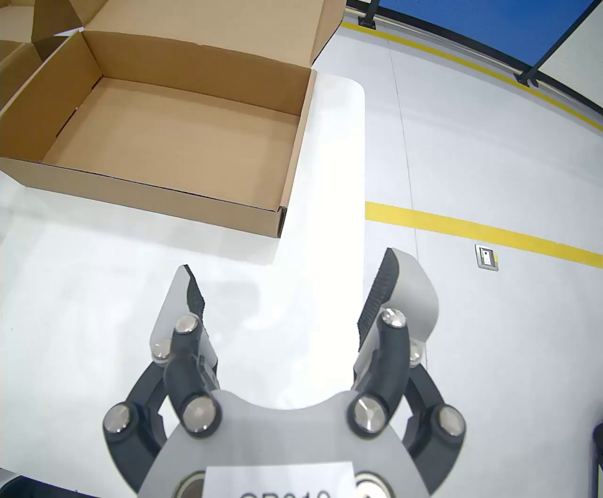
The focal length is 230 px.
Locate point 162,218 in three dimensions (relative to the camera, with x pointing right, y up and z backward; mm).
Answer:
(-161, 32, -267)

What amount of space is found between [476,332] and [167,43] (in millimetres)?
1268

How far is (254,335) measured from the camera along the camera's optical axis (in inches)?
9.70

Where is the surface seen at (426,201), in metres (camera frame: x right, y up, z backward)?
(0.622, 0.206, -1.065)

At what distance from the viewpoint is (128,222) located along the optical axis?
0.855 feet

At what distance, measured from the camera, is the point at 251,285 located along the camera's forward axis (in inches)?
10.33

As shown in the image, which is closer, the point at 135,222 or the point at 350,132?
the point at 135,222

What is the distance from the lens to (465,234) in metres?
1.035

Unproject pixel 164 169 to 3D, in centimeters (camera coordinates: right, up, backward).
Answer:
(-17.6, 10.0, -29.4)

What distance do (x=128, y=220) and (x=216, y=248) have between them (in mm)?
110

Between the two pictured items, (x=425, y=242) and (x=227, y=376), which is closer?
(x=227, y=376)

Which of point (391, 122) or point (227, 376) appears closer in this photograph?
point (227, 376)

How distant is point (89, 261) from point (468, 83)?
217.3 cm

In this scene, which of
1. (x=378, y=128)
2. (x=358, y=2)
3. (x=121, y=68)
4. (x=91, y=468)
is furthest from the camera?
(x=358, y=2)

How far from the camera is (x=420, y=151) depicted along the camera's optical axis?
45.80 inches

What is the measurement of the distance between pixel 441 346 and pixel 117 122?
1.152 m

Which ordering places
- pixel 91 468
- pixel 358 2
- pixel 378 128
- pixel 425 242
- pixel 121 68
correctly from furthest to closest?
1. pixel 358 2
2. pixel 378 128
3. pixel 425 242
4. pixel 121 68
5. pixel 91 468

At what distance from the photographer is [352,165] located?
0.332 meters

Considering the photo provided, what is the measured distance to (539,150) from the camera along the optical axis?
1.340m

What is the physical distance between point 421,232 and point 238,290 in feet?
3.227

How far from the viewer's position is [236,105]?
330 mm

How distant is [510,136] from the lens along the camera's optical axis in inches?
52.55

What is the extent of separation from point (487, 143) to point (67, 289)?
185.2cm
